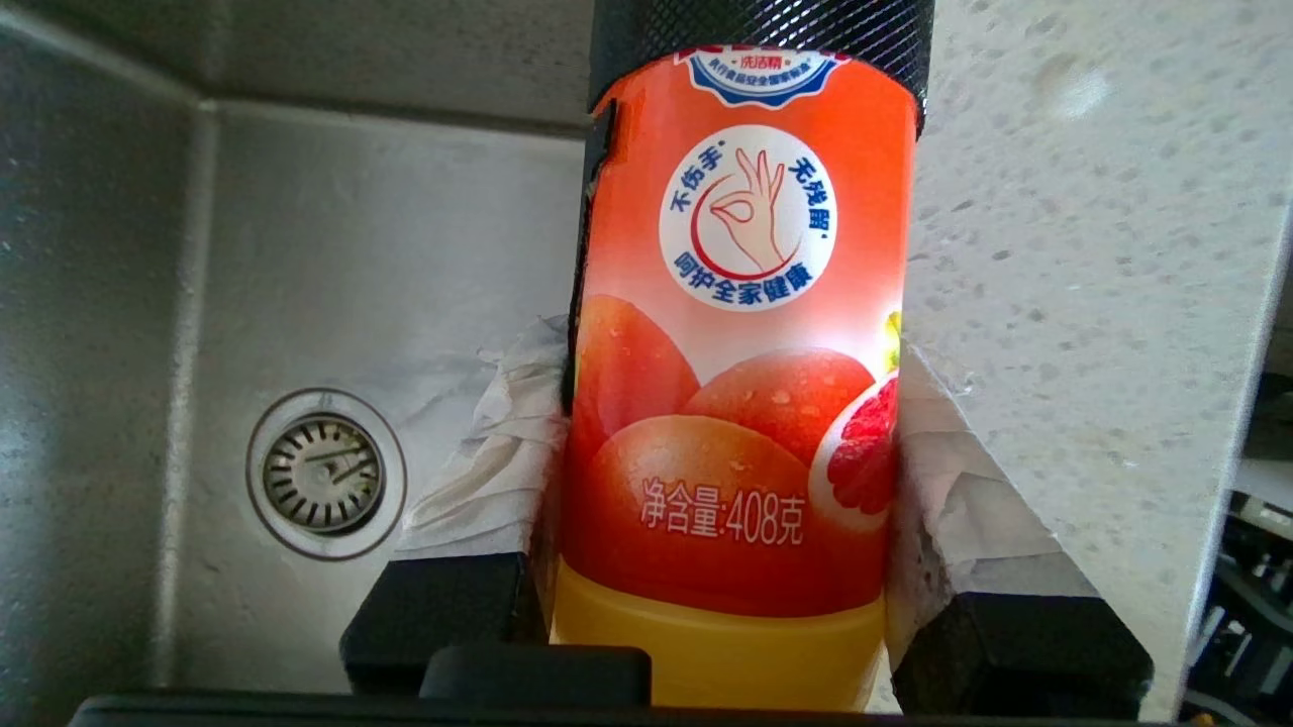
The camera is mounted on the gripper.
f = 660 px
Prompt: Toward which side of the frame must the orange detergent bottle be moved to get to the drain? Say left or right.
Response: left

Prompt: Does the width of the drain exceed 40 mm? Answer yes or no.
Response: yes

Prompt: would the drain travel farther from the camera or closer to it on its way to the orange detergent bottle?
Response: closer

